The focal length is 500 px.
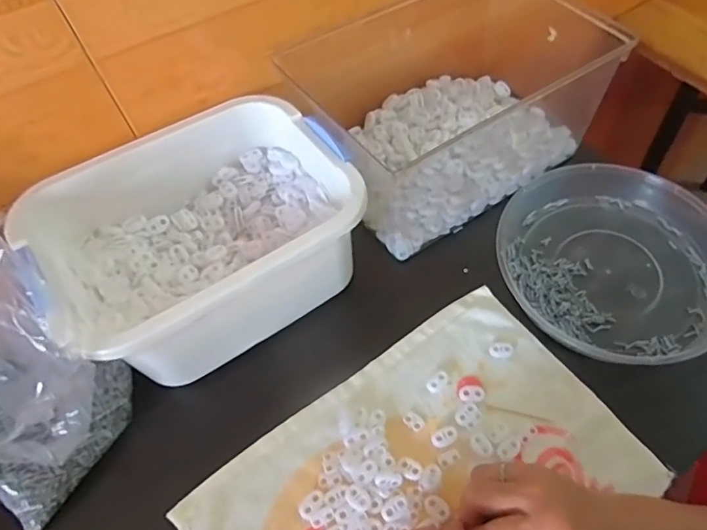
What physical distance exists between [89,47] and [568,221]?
464 mm

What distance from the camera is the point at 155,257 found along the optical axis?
1.617ft

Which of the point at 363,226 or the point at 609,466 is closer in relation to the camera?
the point at 609,466

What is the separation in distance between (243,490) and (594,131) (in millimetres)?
1152

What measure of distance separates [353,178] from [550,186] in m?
0.240

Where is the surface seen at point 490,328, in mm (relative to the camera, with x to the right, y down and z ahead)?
(131, 60, 461)

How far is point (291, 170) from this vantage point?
51.3 centimetres

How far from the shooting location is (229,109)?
0.508 m

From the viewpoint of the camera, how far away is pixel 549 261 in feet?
1.653

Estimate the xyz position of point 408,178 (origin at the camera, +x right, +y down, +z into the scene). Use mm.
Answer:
(63, -95, 565)

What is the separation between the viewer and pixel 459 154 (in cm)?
56.8

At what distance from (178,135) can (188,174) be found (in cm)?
3.7

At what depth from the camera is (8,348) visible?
393 mm

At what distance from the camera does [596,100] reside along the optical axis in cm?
55.3

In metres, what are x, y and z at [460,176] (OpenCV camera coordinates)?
(0.119, -0.097, 0.551)

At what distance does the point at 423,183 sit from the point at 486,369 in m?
0.222

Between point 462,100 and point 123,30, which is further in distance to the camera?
point 462,100

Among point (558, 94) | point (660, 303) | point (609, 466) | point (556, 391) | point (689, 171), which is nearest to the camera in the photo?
point (609, 466)

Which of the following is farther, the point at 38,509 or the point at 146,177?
the point at 146,177

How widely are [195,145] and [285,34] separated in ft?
0.450

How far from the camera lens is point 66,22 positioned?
0.412m

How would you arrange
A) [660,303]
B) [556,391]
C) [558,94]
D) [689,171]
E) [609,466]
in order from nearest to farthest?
[609,466], [556,391], [660,303], [558,94], [689,171]

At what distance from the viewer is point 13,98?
0.424 m
